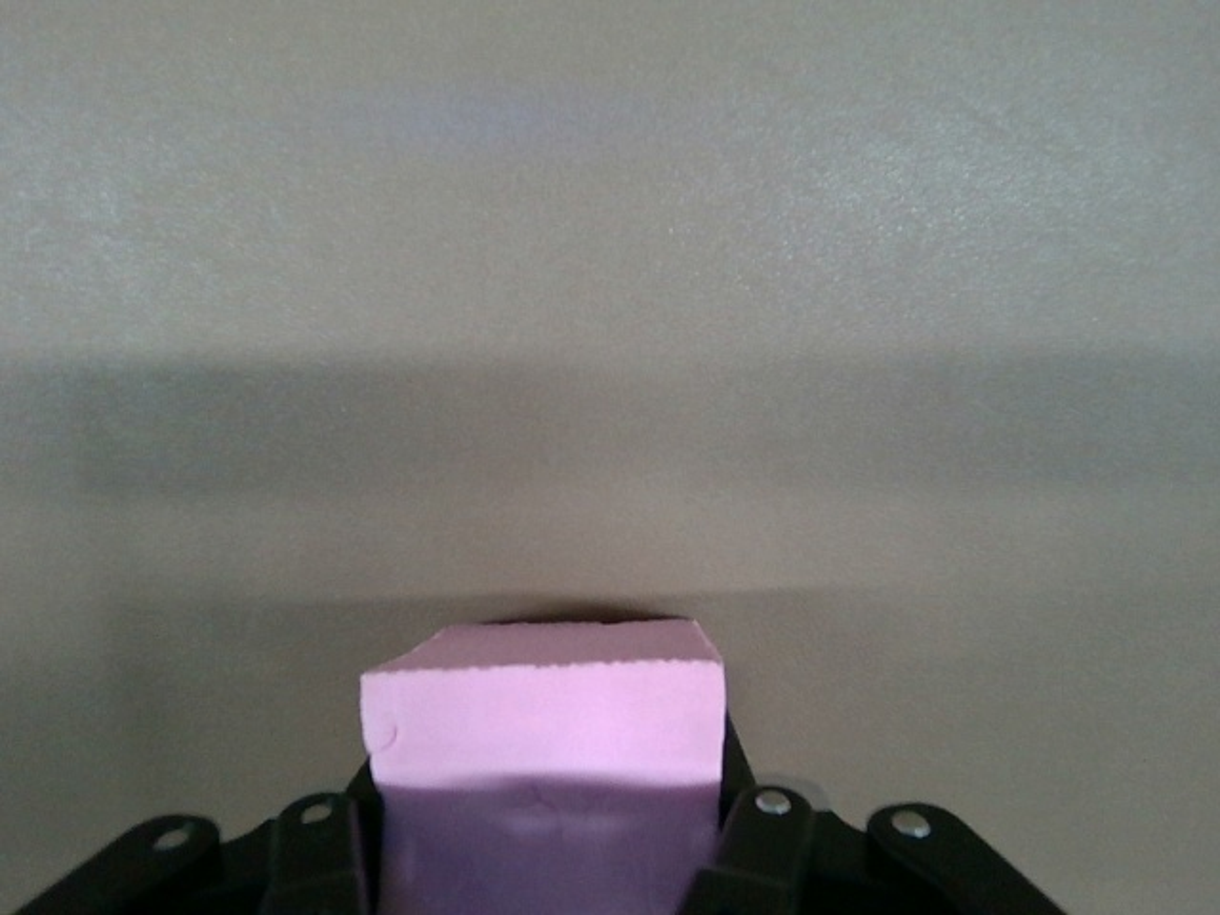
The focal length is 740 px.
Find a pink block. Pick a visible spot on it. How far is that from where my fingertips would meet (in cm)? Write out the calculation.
Where the fingertips would meet: pixel (565, 729), depth ≈ 16.4 cm
Pink block: pixel (544, 753), depth ≈ 11.5 cm
Ahead = object depth - fingertip depth = 11.5 - 16.4 = -4.9 cm
Right of the fingertips ≈ 0.0 cm
Down from the fingertips ≈ -1.4 cm
Total distance = √(ahead² + right² + down²) = √((-4.9)² + 0.0² + (-1.4)²) = 5.1 cm
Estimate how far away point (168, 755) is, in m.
0.177
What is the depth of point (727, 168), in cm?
15.4
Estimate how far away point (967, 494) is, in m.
0.169
